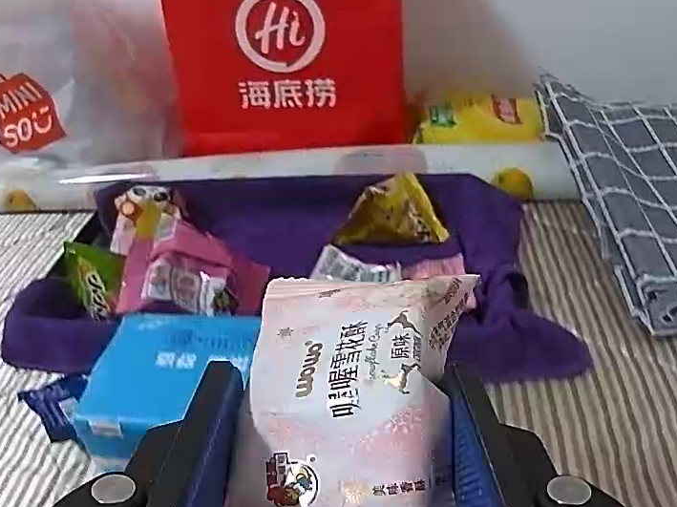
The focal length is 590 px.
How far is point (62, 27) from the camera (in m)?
0.495
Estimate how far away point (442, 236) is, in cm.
46.6
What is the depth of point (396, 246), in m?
0.464
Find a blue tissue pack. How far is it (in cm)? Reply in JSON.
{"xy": [140, 387], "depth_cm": 27.6}
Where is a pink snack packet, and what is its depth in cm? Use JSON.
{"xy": [342, 443], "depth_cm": 9.8}
